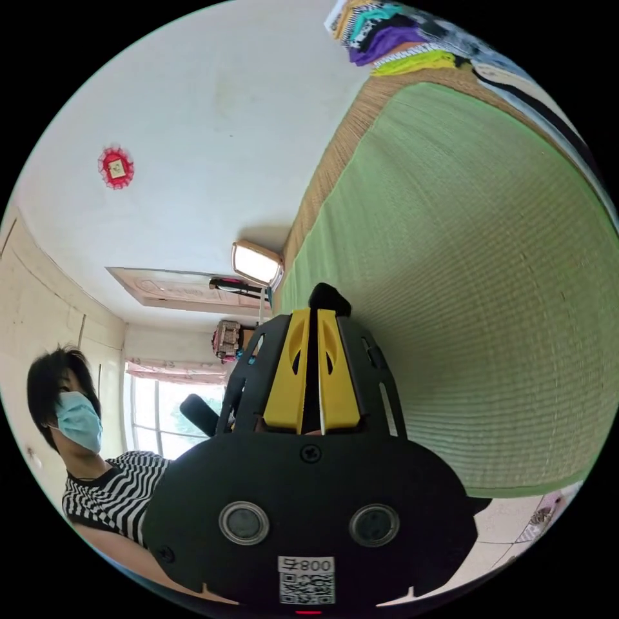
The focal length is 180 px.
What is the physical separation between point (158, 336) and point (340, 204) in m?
3.209

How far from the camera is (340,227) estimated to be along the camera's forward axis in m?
0.365

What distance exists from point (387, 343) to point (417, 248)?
12.9cm

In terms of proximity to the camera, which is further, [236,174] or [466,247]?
[236,174]

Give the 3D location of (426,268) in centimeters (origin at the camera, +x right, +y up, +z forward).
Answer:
(13.1, 5.3, 17.8)

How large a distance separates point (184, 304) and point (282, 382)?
225.2cm

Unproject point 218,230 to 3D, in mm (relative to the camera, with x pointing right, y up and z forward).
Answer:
(-471, 425, 786)

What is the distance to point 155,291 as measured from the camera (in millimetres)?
1468

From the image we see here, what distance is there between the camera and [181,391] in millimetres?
2244

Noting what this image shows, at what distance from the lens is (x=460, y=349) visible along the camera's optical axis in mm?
134

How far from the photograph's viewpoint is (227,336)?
6.692 ft

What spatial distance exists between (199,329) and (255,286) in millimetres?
1770

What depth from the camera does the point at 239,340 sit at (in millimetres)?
2187

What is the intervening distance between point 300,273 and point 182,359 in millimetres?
2692

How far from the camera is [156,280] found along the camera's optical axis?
4.008ft

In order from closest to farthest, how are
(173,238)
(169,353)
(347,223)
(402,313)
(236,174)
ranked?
(402,313) < (347,223) < (236,174) < (173,238) < (169,353)

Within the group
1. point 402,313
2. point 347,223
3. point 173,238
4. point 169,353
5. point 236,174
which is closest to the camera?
point 402,313

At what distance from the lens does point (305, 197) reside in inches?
24.54

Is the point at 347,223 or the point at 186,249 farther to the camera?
the point at 186,249

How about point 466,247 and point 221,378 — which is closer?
point 466,247

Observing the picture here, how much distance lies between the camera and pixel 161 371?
2122 mm

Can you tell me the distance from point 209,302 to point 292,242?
147.9 centimetres

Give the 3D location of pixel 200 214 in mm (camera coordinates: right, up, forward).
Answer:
(-509, 458, 660)
